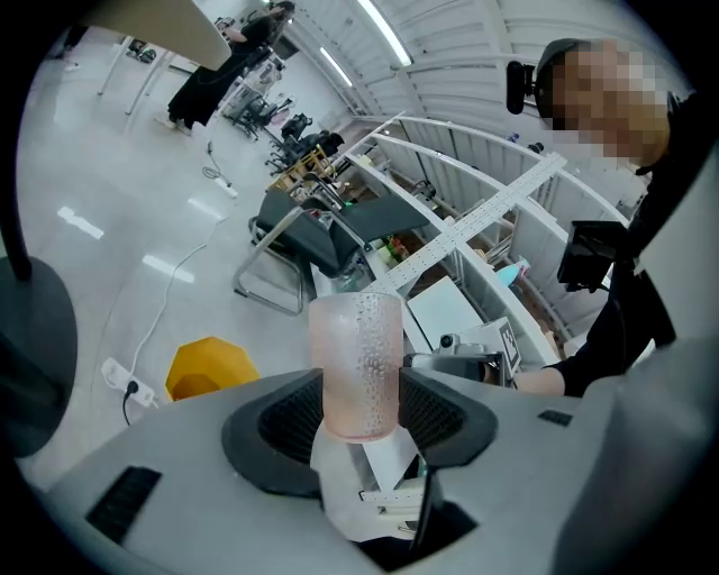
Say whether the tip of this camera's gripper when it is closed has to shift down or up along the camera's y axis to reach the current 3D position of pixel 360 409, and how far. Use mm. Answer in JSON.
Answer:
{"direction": "down", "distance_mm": 32}

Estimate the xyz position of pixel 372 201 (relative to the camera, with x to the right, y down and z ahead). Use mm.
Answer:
(77, -568, 1080)

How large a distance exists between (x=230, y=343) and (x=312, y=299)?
0.723 m

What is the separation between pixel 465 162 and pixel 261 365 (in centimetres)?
229.5

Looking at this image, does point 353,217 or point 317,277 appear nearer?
point 353,217

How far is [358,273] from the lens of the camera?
47.49 inches

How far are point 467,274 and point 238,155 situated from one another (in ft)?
9.208

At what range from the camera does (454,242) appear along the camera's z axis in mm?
755

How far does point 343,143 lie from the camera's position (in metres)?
2.149

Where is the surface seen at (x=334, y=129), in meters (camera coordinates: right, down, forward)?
(-0.836, -4.844, 4.138)

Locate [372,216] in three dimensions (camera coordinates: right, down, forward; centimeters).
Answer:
(6.5, -39.9, 93.7)

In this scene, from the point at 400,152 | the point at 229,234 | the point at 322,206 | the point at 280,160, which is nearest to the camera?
the point at 322,206

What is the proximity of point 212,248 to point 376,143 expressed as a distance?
2.265m

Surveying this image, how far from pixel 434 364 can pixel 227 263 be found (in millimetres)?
1048

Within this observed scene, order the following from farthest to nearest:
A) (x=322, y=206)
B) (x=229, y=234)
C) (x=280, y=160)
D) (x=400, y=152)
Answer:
(x=280, y=160), (x=400, y=152), (x=229, y=234), (x=322, y=206)

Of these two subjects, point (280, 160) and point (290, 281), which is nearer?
point (290, 281)

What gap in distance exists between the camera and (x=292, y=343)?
2.891 feet

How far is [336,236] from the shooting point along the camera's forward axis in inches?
41.16

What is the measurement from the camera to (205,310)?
0.557 m

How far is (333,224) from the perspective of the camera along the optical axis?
113.3 centimetres

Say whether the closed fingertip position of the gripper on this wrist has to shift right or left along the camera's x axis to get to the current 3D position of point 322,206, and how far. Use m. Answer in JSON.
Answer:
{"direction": "left", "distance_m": 0.145}

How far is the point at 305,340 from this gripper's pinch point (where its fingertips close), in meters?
0.966

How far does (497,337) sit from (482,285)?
83.2cm

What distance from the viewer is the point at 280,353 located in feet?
2.536

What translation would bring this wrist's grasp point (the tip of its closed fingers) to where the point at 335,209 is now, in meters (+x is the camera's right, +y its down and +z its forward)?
(-0.107, -0.344, 0.503)

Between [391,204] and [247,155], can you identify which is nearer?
[391,204]

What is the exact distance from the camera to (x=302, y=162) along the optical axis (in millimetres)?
1982
